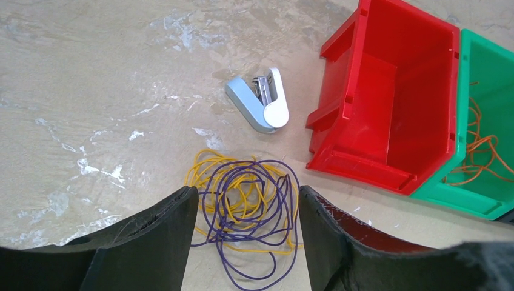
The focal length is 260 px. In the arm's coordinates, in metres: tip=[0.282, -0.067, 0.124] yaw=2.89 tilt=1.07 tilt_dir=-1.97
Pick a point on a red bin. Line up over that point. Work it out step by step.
Red bin: pixel (380, 122)
Going straight down, the gripper lands at: (225, 196)
Offset right in the image: about 0.190 m
Offset up in the image: about 0.092 m
Image right, in the arm's axes = (cos(yaw), sin(yaw)) = (cos(2.89), sin(2.89)) = (-0.969, 0.249)
Image up, in the arm's axes = (-sin(yaw), cos(yaw)) = (-0.249, -0.969)
Move = offset right * image right + offset up * image up = 0.190 * (-0.969, 0.249) + 0.092 * (-0.249, -0.969) = (-0.207, -0.042) m
New position = tip + move = (0.282, -0.067) + (-0.207, -0.042) = (0.075, -0.109) m
Length of the move = sqrt((-0.207)^2 + (-0.042)^2) = 0.211 m
Lined up to begin with (within 0.02 m)? 0.211 >= 0.02, so no
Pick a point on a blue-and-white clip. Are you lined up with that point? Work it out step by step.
Blue-and-white clip: pixel (261, 104)
Going straight down, the gripper lands at: (225, 196)
Offset right in the image: about 0.032 m
Offset up in the image: about 0.089 m
Image right, in the arm's axes = (cos(yaw), sin(yaw)) = (cos(2.89), sin(2.89)) = (-0.969, 0.249)
Image up, in the arm's axes = (-sin(yaw), cos(yaw)) = (-0.249, -0.969)
Move = offset right * image right + offset up * image up = 0.032 * (-0.969, 0.249) + 0.089 * (-0.249, -0.969) = (-0.053, -0.078) m
New position = tip + move = (0.282, -0.067) + (-0.053, -0.078) = (0.229, -0.145) m
Length of the move = sqrt((-0.053)^2 + (-0.078)^2) = 0.094 m
Lined up (within 0.02 m)? 0.094 >= 0.02, so no
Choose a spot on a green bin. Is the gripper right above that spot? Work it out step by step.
Green bin: pixel (482, 198)
Going straight down, the gripper lands at: (225, 196)
Offset right in the image: about 0.279 m
Offset up in the image: about 0.002 m
Image right, in the arm's axes = (cos(yaw), sin(yaw)) = (cos(2.89), sin(2.89)) = (-0.969, 0.249)
Image up, in the arm's axes = (-sin(yaw), cos(yaw)) = (-0.249, -0.969)
Move = offset right * image right + offset up * image up = 0.279 * (-0.969, 0.249) + 0.002 * (-0.249, -0.969) = (-0.271, 0.068) m
New position = tip + move = (0.282, -0.067) + (-0.271, 0.068) = (0.011, 0.001) m
Length of the move = sqrt((-0.271)^2 + 0.068^2) = 0.279 m
Lined up (within 0.02 m)? 0.279 >= 0.02, so no
